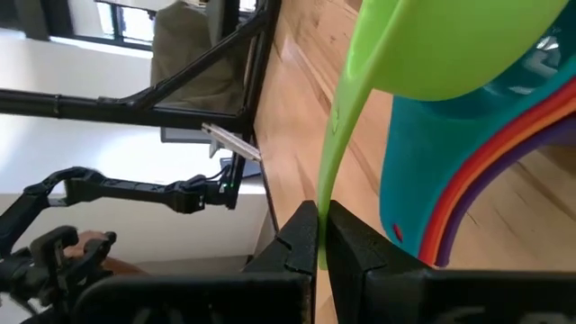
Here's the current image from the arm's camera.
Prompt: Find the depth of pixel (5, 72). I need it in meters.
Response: 2.63

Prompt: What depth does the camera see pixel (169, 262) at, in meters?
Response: 3.51

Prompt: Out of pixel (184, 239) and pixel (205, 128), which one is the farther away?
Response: pixel (184, 239)

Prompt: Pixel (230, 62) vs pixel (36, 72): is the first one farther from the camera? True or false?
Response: False.

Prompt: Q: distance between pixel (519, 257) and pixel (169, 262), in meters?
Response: 3.92

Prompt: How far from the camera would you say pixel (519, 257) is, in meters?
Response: 0.14

